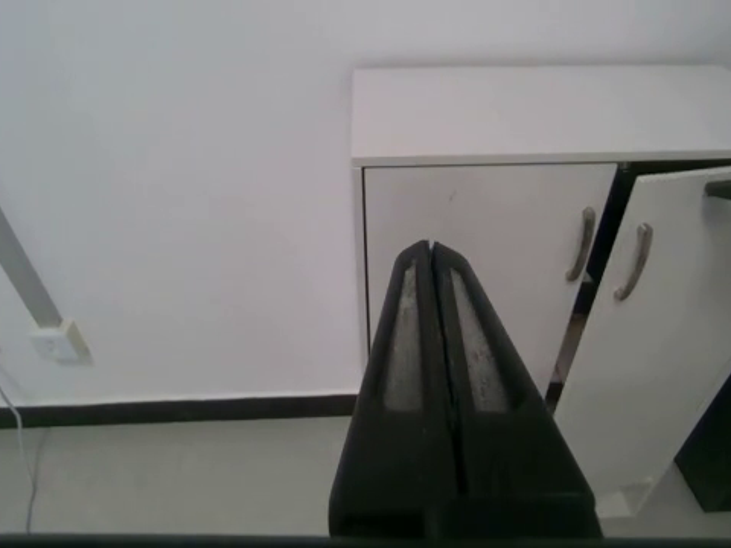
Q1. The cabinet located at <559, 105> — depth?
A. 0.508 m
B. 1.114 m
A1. A.

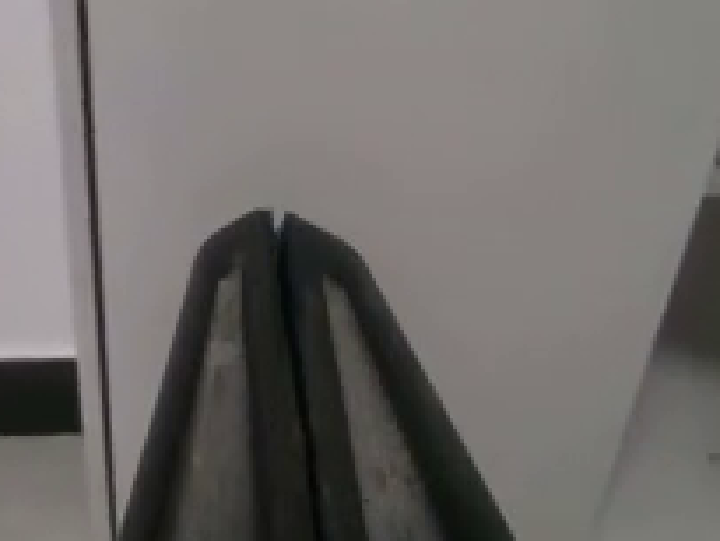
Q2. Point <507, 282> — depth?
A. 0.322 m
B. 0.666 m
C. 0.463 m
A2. C.

